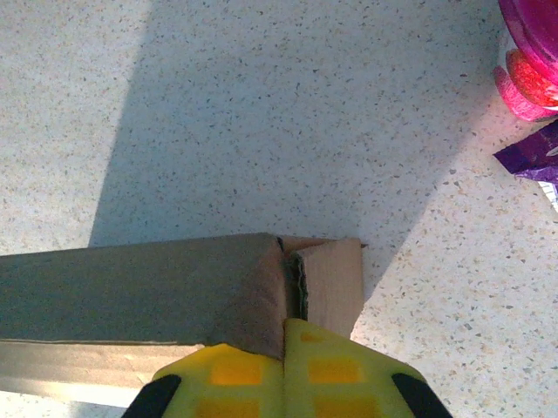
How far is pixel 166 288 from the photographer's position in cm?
10.6

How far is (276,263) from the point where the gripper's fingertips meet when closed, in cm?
2.3

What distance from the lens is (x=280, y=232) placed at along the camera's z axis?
0.911 ft

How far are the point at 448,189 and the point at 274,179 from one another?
132 mm

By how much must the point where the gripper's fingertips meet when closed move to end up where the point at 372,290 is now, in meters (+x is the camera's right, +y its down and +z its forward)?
(0.066, 0.022, 0.156)

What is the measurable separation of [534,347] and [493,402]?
4.4cm

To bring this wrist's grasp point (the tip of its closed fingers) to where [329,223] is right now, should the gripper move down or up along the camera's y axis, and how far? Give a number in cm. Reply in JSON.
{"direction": "up", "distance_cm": 2.6}

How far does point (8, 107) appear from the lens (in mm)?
416

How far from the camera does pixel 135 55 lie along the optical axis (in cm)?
35.1

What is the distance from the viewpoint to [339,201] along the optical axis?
263 mm

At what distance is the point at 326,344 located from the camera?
0.07 meters

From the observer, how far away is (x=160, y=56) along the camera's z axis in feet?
1.11

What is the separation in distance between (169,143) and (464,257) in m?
0.27

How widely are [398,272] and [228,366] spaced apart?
0.20 metres

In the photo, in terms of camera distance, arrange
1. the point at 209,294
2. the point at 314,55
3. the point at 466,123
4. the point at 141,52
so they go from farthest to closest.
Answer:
the point at 141,52 → the point at 314,55 → the point at 466,123 → the point at 209,294

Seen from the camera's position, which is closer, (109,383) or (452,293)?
(109,383)

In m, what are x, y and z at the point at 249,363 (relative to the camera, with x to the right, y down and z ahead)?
(-0.006, 0.031, 0.069)

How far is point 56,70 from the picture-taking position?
0.39m

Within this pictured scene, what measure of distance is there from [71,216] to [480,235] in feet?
1.25

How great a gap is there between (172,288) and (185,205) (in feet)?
0.71

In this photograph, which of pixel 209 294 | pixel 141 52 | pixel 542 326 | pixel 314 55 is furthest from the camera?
pixel 141 52

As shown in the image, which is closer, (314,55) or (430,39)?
(430,39)

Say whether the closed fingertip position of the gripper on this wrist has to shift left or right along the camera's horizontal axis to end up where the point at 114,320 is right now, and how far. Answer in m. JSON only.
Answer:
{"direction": "left", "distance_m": 0.050}

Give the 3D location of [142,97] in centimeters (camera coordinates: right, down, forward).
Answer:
(-13.9, -11.7, 34.2)

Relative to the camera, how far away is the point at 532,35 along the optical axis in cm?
14.2

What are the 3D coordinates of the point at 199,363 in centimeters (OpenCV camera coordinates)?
(-1.6, 3.0, 6.8)
